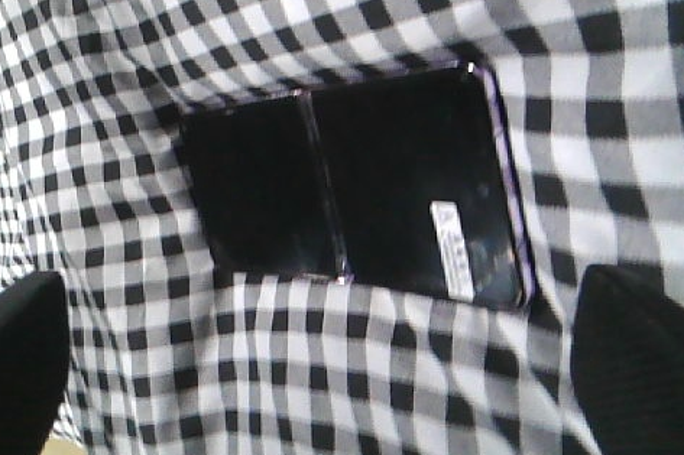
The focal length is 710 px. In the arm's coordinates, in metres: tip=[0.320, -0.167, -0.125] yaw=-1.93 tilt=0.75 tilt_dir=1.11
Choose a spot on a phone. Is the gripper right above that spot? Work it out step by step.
Phone: pixel (376, 179)
Where the gripper would land: (571, 181)
Offset right in the image ≈ -0.070 m
Offset up in the image ≈ -0.020 m
Image right, in the arm's axes = (cos(yaw), sin(yaw)) = (cos(-1.93), sin(-1.93)) = (-0.352, -0.936)
Image up, in the arm's axes = (-sin(yaw), cos(yaw)) = (0.936, -0.352)
Move = offset right × image right + offset up × image up = -0.070 × (-0.352, -0.936) + (-0.020) × (0.936, -0.352) = (0.006, 0.073) m
New position = tip + move = (0.320, -0.167) + (0.006, 0.073) = (0.326, -0.094) m
Length of the move = √(0.006² + 0.073²) = 0.073 m
Lined up (within 0.02 m)? 0.073 ≥ 0.02, so no
